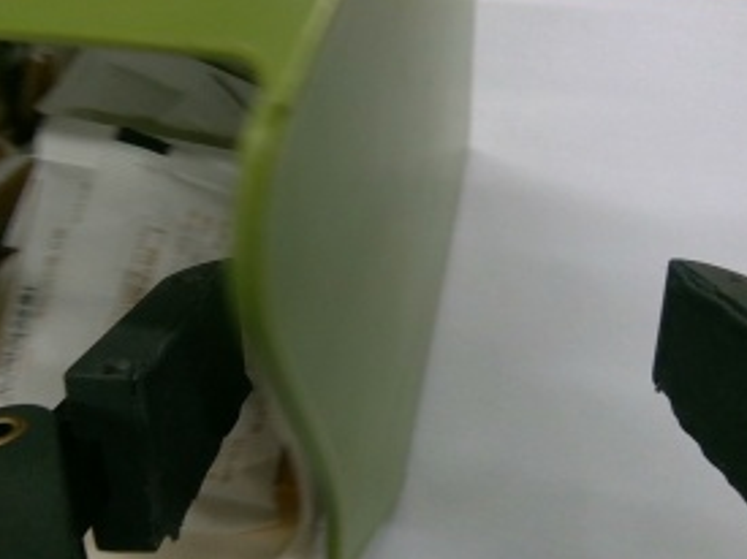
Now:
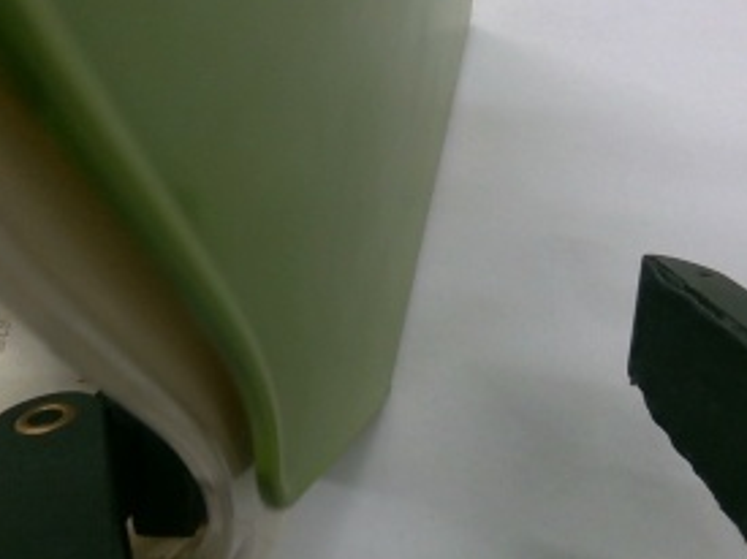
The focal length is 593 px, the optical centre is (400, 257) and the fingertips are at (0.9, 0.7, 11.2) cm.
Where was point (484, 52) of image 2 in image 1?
[483, 173]
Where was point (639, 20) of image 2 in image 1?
[615, 145]
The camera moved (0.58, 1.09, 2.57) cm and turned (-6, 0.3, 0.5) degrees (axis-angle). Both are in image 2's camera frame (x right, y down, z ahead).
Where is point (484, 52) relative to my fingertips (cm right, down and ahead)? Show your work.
In image 1: (483, 173)
Lens distortion: small
Corrected for the turn = (483, 173) rotated by (6, -0.3, -0.5) degrees = (480, 108)
Shift in y = 108 - 52 = 56 px
Pixels from centre = 108 - 257 = -149 px
Depth = (focal length × move down - pixels from centre × move ahead) / shift = (593 × 1.09 - (-149) × 2.57) / 56 = (646.37 - (-382.93)) / 56 = 1029.3 / 56 = 18.4 cm
Right of the camera = (x - centre x) × depth / focal length = (484 - 400) × 18.4 / 593 = 2.6 cm
Down from the camera = (y - centre y) × depth / focal length = (52 - 257) × 18.4 / 593 = -6.4 cm
From the fingertips = (right, down, depth) - fingertips = (2.6, -6.4, 18.4) - (0.9, 0.7, 11.2) = (1.7, -7.1, 7.2) cm
Would the fingertips close on that exact spot? no
